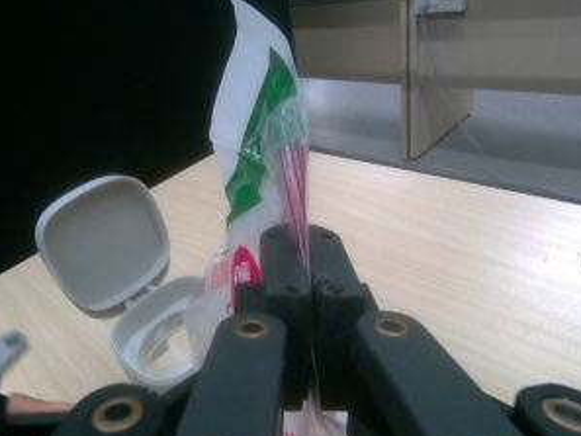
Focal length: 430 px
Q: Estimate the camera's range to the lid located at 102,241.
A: That's 256 millimeters.
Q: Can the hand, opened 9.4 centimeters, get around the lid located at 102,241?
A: Yes.
